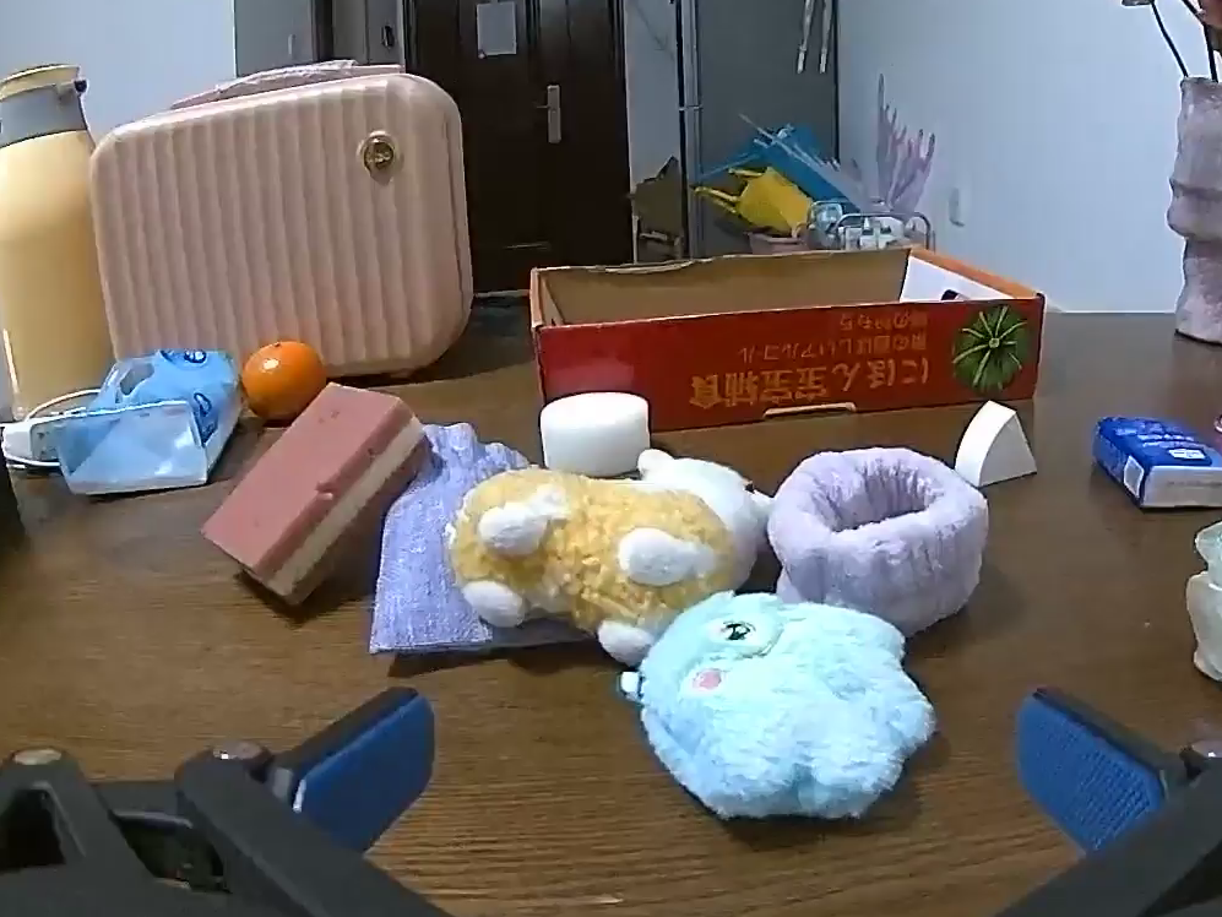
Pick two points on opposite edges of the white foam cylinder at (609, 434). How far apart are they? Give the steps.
Real size ≈ 5.9 cm
Endpoints: (541, 434), (647, 434)
Size in pixels = 647 − 541 = 106 px
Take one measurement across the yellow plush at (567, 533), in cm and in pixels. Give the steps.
Real size ≈ 10.1 cm
Endpoints: (464, 503), (739, 583)
Size in pixels = √((739 − 464)² + (583 − 503)²) = 286 px
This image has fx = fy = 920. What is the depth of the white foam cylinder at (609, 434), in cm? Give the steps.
Distance from the camera = focal length × real size / size in pixels = 920 × 5.9 / 106 = 51.2 cm
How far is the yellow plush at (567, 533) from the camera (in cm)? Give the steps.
Distance from the camera = focal length × real size / size in pixels = 920 × 10.1 / 286 = 32.5 cm
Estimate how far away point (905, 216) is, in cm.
247.5
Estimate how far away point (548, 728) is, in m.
0.295
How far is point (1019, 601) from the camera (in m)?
0.362
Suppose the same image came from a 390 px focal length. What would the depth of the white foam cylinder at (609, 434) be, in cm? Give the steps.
Distance from the camera = focal length × real size / size in pixels = 390 × 5.9 / 106 = 21.7 cm
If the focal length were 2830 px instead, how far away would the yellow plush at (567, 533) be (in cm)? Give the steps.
Distance from the camera = focal length × real size / size in pixels = 2830 × 10.1 / 286 = 99.9 cm
